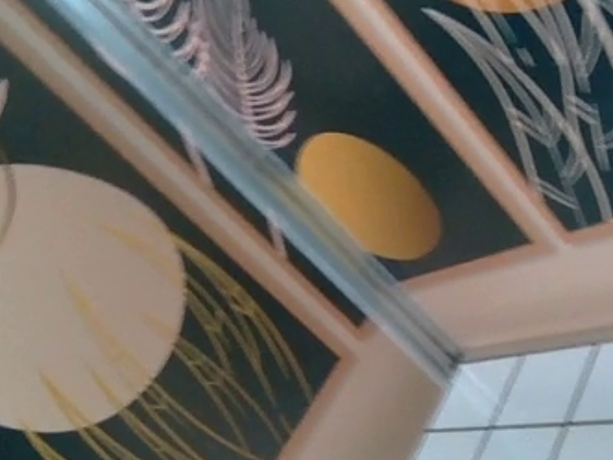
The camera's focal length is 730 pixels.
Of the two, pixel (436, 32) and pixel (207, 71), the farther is pixel (207, 71).
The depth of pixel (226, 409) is 30 inches.
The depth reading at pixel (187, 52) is 31 inches.
